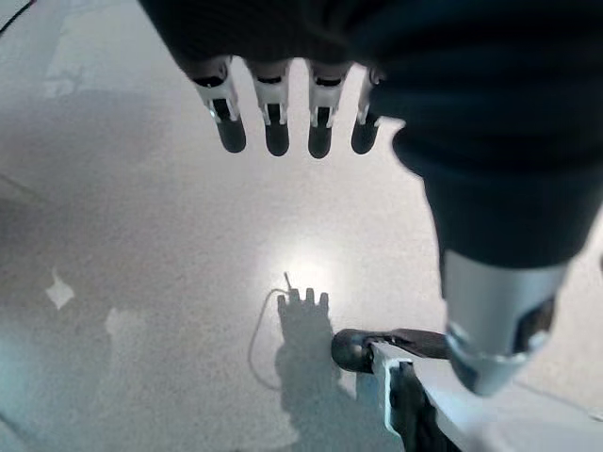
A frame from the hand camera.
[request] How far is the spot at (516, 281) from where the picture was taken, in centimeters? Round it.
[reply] Roughly 7cm
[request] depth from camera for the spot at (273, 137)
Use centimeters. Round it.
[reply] Roughly 18cm
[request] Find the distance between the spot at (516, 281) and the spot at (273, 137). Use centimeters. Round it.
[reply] Roughly 15cm
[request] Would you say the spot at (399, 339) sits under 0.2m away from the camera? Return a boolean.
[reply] False
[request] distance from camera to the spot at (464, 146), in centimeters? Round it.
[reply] Roughly 6cm
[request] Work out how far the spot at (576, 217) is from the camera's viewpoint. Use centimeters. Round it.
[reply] Roughly 6cm
